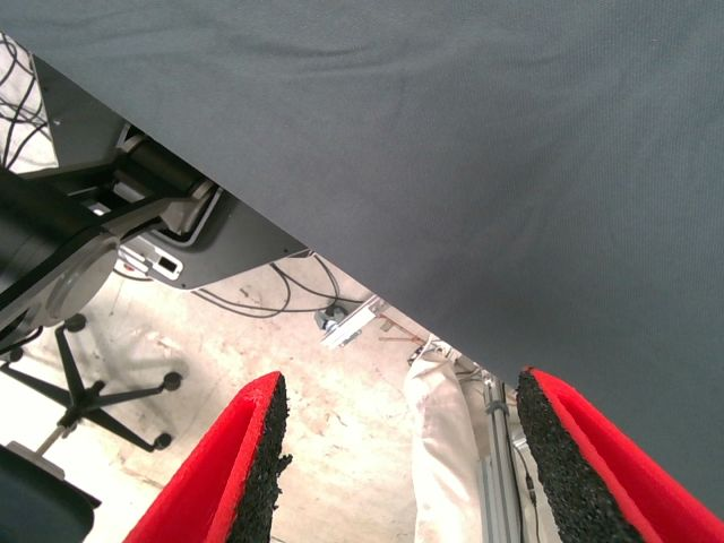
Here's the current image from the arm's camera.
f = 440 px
please estimate depth for pixel (579, 327)
In millimetres, please. Number only.
237

Let me check the distance from pixel (579, 327) to pixel (55, 28). In millimetres, please. Number only.
294

How far is pixel (167, 341) from where the picture was taken (millimetres)? Number only.
1627

From the camera, how far is pixel (367, 61) (millimetres)? Number only.
183

In terms of depth, which comes first from the camera: pixel (55, 28) or pixel (104, 422)?
pixel (55, 28)

So how far is pixel (167, 341) from pixel (287, 85) (millimetres)? Number only.
1627

How far back from the lens is pixel (361, 161) (millimetres)? Number only.
207

